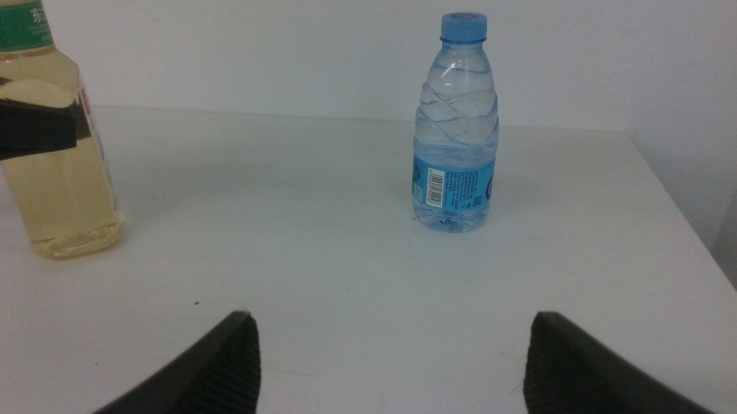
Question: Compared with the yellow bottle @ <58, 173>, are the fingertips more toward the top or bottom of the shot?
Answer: bottom

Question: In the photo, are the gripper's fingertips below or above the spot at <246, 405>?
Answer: above

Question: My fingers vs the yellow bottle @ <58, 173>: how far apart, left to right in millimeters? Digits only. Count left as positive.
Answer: +220

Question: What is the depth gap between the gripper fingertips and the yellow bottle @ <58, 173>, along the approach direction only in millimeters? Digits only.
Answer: 243

